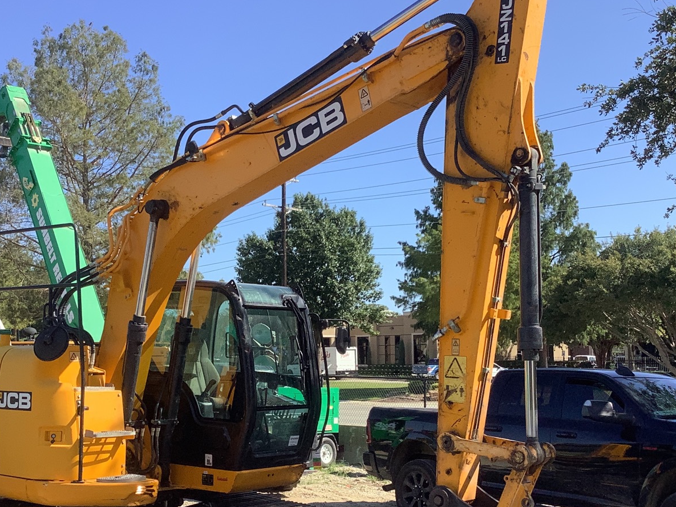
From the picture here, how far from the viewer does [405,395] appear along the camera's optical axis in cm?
3167

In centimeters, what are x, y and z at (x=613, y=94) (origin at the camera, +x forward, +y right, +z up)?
(1223, 376, 216)

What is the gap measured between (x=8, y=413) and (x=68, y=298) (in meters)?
1.03

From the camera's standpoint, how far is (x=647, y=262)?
27947 millimetres

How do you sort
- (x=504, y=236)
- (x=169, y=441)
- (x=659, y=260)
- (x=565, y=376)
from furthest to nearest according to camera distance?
(x=659, y=260) → (x=565, y=376) → (x=169, y=441) → (x=504, y=236)

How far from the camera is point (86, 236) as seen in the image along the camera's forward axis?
30.3 m

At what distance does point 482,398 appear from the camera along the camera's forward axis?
5.04 metres

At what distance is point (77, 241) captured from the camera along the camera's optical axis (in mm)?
6415

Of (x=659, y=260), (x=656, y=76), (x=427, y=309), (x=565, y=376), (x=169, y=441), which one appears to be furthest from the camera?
(x=427, y=309)

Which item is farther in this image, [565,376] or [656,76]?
[656,76]

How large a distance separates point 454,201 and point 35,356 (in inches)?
131

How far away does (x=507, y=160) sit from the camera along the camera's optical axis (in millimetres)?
5074

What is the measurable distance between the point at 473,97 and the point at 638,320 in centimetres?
2600

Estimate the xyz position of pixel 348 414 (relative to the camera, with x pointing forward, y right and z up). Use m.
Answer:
(24.61, 0.30, -4.67)

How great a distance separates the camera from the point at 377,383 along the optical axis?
40511 mm

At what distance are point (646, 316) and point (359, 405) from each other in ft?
32.5

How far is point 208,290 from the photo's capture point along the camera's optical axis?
22.7 ft

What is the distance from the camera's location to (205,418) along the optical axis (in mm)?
6696

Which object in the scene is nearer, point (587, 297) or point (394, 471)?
point (394, 471)

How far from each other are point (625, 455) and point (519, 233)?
15.1 feet

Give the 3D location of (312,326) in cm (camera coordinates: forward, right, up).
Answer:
(757, -23, -65)

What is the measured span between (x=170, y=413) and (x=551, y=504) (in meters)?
4.68

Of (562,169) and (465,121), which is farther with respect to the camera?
(562,169)
